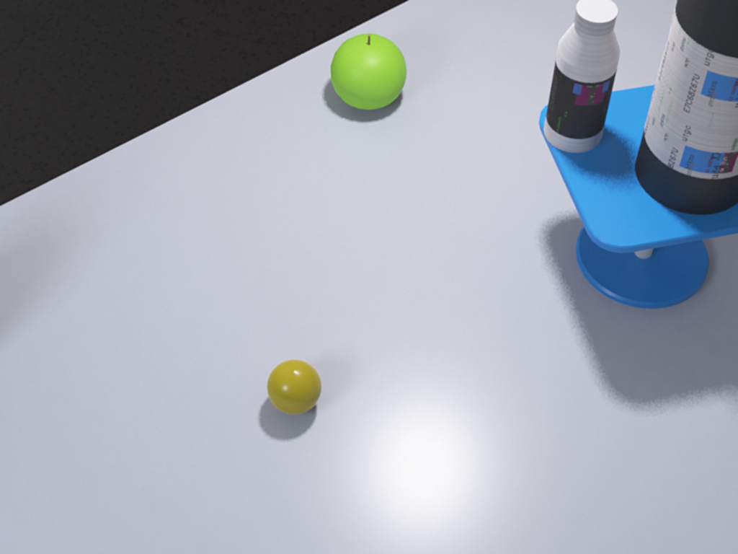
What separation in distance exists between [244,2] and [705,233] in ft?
6.309

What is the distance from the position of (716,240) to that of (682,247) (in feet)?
0.126

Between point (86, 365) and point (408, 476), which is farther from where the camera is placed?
point (86, 365)

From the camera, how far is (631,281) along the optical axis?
3.465 ft

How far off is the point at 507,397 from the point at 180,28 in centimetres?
183.7

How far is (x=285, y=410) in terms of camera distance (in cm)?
95.8

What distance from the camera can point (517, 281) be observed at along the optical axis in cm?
106.5

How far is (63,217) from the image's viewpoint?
1104 millimetres

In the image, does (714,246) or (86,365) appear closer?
(86,365)

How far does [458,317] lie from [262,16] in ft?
5.771

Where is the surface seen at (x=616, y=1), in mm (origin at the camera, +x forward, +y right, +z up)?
(1304, 260, 290)

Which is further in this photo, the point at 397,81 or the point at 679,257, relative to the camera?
the point at 397,81

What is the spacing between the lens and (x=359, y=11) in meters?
2.683

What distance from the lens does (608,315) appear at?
104.3 cm

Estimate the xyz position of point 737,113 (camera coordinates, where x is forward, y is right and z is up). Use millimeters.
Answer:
(864, 257, 114)

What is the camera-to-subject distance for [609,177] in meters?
0.970

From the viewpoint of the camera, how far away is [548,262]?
107.9cm
